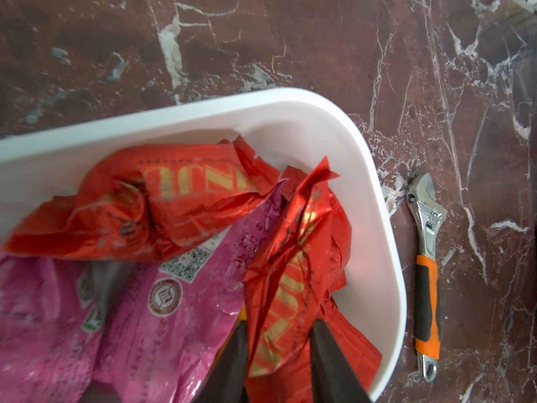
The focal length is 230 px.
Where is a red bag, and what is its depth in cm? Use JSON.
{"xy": [158, 196], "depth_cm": 8.1}
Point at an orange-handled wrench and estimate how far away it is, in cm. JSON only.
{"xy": [429, 213], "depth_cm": 23.8}
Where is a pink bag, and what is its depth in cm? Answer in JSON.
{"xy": [29, 312], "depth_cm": 7.7}
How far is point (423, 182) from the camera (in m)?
0.234
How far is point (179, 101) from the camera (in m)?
0.146
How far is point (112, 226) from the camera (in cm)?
7.7
